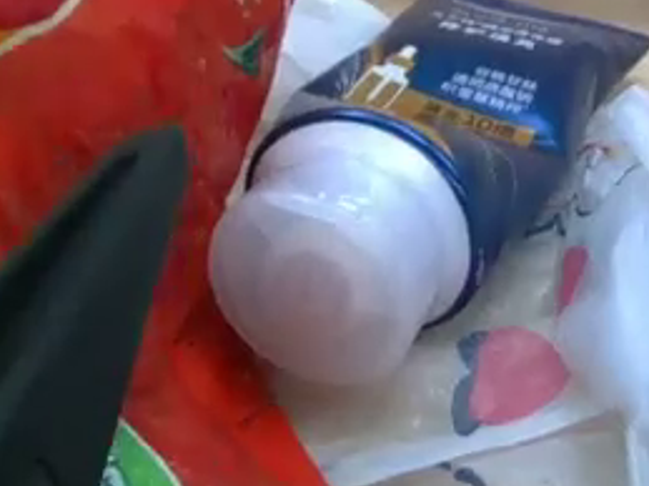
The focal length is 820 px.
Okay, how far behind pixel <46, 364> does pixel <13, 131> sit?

1.8 inches more distance.

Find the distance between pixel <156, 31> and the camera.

Roughly 5.7 inches from the viewpoint.

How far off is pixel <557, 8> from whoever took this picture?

The depth is 14.6 inches.

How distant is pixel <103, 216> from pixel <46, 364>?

Looks like 0.9 inches.

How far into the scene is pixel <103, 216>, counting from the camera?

Maybe 3.9 inches.

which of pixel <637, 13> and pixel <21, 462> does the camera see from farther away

Looks like pixel <637, 13>.

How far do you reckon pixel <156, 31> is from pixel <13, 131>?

About 1.3 inches, straight-line.

